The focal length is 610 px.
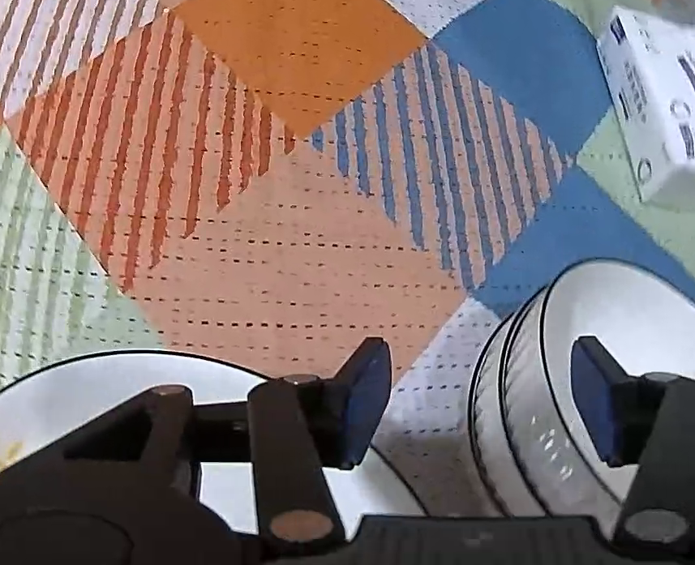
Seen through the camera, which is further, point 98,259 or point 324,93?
point 324,93

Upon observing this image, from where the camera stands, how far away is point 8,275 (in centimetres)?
25.5

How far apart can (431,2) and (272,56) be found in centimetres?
12.6

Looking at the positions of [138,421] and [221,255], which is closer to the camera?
[138,421]

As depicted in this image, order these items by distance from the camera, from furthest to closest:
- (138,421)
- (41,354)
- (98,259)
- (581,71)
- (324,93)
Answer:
(581,71)
(324,93)
(98,259)
(41,354)
(138,421)

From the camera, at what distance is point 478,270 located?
30.8cm

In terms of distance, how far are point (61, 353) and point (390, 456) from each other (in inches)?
6.02

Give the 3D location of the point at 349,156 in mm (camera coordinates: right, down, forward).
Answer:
(0, -67, 320)

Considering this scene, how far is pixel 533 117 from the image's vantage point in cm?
35.8

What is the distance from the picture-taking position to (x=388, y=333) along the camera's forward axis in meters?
0.28

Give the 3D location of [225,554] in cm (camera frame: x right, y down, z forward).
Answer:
(-1.5, 3.0, 6.2)

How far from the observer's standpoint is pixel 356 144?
1.059ft

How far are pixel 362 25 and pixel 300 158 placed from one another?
0.11 m

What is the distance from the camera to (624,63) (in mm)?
355

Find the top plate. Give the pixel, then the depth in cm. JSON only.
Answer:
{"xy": [63, 407], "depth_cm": 20.0}

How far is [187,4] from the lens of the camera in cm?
33.7

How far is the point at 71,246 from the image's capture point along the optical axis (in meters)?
0.27

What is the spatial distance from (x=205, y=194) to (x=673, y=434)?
255 millimetres
